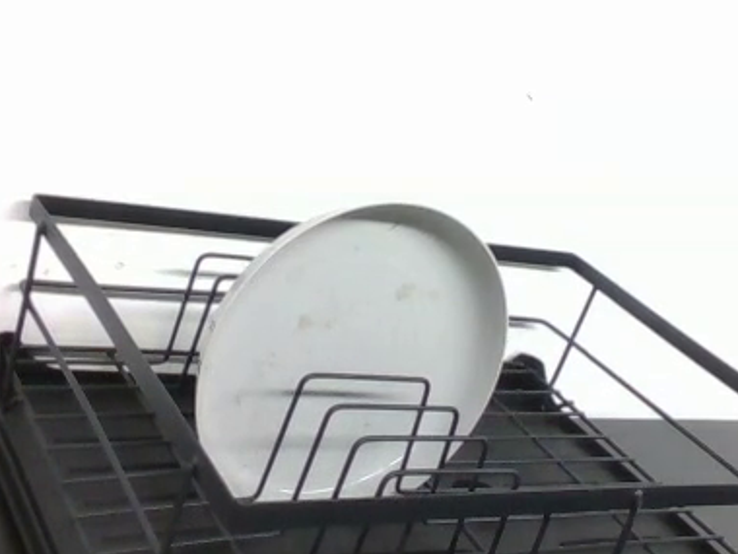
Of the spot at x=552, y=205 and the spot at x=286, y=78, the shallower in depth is the spot at x=286, y=78.
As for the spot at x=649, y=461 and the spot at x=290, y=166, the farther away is the spot at x=649, y=461.
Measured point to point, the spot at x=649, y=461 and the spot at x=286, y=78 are 42 centimeters apart.
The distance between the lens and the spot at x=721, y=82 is 84 centimeters.
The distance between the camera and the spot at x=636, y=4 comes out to 78 centimeters.
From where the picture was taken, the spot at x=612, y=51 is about 79 centimeters away.
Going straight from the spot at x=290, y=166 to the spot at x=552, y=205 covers 21 centimeters.
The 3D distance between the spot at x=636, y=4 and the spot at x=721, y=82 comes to 11 centimeters.
